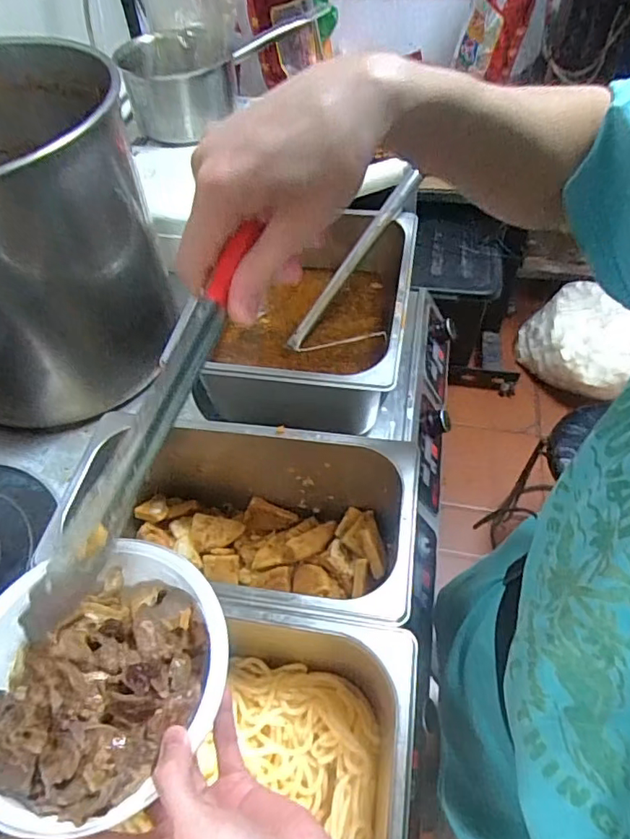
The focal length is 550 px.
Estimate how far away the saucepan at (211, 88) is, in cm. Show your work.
Endpoints: (112, 55), (336, 19)
True size: about 41.9 cm
Size in pixels = sqrt((336 - 112)^2 + (55 - 19)^2) = 227 px
Distance = focal length * true size / size in pixels = 550 * 41.9 / 227 = 101.5 cm
